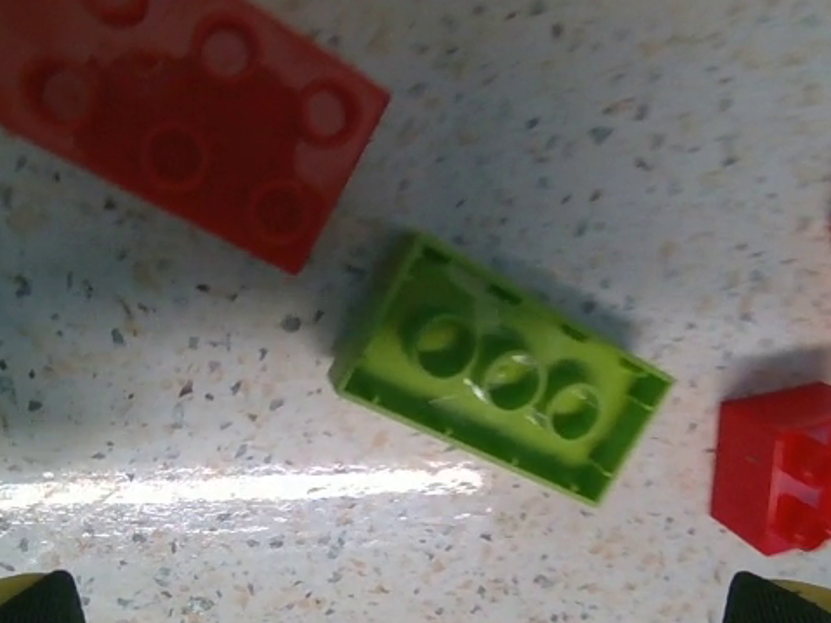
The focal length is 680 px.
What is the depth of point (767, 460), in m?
0.149
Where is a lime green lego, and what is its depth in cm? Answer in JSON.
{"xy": [498, 365], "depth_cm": 12.8}
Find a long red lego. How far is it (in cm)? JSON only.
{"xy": [125, 85], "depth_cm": 9.1}
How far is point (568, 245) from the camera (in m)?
0.138
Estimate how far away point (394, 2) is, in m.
0.116
